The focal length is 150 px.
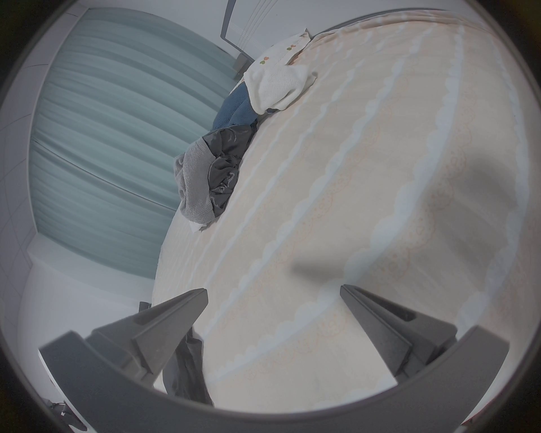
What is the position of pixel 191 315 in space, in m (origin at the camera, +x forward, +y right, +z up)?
(0.068, -0.045, -0.056)

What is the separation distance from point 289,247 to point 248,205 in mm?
116

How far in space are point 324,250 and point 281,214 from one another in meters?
0.068

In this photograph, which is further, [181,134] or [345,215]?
[181,134]

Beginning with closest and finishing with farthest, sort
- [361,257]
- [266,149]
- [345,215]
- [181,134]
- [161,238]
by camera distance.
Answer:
[361,257] < [345,215] < [266,149] < [181,134] < [161,238]

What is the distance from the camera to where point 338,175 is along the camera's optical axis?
12.7 centimetres

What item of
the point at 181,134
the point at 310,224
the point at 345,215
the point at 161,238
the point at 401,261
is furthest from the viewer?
the point at 161,238

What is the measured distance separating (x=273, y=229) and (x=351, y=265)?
94 millimetres

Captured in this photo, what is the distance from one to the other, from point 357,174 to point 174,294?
0.591m

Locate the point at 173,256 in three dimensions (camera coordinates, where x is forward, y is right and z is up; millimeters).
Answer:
(606, -460, -191)

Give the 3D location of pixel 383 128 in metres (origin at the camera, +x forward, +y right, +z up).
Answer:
(0.101, 0.106, 0.082)

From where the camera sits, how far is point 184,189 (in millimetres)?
284

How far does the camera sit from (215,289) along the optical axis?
0.720 ft

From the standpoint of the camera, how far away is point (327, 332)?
0.085 meters

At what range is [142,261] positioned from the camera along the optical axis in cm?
177.7

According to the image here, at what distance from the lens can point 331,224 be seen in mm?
117

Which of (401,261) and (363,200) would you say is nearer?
(401,261)

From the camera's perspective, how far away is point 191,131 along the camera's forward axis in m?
1.193

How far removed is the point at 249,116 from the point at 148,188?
1649mm

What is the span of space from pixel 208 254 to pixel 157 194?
1.631 meters

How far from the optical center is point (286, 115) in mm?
254

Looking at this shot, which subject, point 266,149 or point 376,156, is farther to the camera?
point 266,149

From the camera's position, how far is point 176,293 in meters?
0.392
